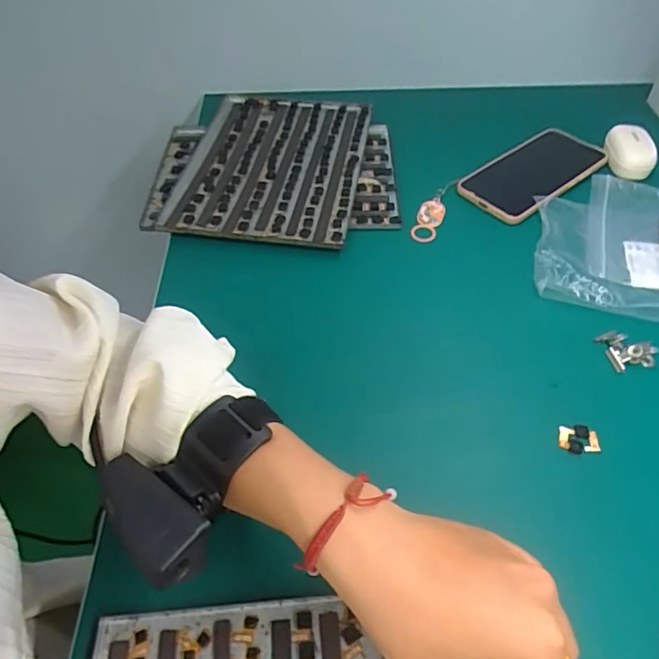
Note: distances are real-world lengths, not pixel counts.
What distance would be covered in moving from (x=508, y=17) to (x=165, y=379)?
67.3 cm

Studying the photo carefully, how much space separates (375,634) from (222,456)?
10.6 centimetres

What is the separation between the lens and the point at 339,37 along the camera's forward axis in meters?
0.702

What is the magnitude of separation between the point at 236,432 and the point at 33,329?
115 mm

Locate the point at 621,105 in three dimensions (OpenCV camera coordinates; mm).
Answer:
(364, -280, 671)

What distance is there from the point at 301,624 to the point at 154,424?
0.137m

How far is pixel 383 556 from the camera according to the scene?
0.234m

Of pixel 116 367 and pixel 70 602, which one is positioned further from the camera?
pixel 70 602

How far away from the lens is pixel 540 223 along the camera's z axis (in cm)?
50.7

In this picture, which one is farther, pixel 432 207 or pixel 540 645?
pixel 432 207

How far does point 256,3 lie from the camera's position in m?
0.737

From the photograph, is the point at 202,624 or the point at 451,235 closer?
the point at 202,624

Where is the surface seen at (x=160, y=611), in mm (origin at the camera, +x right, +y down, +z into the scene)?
(-94, 157, 299)

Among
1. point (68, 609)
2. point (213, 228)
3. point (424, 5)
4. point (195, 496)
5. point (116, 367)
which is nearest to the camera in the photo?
point (195, 496)

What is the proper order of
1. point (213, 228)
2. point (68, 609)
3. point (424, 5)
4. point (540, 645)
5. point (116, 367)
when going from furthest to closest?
point (424, 5) > point (213, 228) > point (68, 609) > point (116, 367) > point (540, 645)

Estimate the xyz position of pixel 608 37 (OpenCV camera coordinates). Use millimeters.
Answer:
(424, -444, 817)

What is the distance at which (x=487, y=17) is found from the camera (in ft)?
2.171

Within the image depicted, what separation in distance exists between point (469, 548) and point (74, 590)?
0.978 ft

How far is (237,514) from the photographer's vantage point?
0.961ft

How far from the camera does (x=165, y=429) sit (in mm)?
277

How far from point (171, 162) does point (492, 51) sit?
48.7 cm

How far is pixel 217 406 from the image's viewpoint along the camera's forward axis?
0.923ft

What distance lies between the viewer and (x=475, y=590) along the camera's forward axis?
0.228 m
